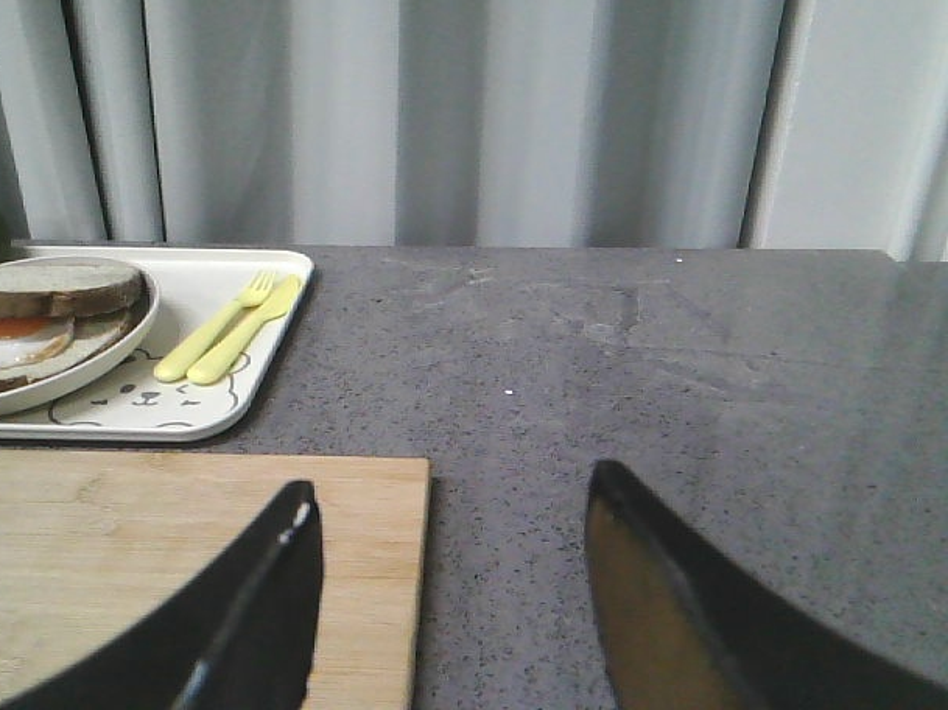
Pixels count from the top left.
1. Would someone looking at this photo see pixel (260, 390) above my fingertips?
yep
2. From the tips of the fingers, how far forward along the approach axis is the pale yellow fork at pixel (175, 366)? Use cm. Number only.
36.5
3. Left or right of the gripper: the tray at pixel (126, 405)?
left
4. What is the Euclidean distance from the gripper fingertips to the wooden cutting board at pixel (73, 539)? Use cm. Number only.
30.7
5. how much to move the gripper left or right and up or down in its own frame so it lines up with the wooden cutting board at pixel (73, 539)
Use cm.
left: 17.7 and down: 15.1
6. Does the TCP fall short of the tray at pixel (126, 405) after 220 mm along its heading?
yep
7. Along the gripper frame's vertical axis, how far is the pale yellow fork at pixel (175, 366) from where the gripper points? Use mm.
down: 137
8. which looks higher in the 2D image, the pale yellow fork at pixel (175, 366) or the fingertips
the pale yellow fork at pixel (175, 366)
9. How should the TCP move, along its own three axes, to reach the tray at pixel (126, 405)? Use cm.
left: 20.3, down: 14.8 and forward: 33.1
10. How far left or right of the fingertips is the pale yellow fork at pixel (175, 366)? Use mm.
left: 184
